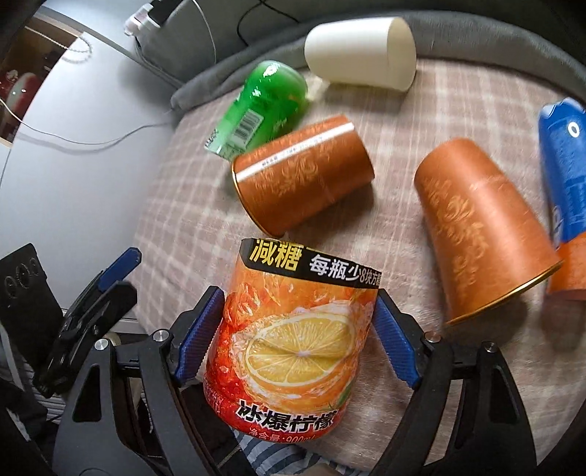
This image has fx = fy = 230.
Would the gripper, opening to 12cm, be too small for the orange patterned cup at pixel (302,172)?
No.

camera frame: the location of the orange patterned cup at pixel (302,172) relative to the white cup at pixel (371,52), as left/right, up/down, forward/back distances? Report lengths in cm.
left: 5.5, down: 10.5, forward: 0.5

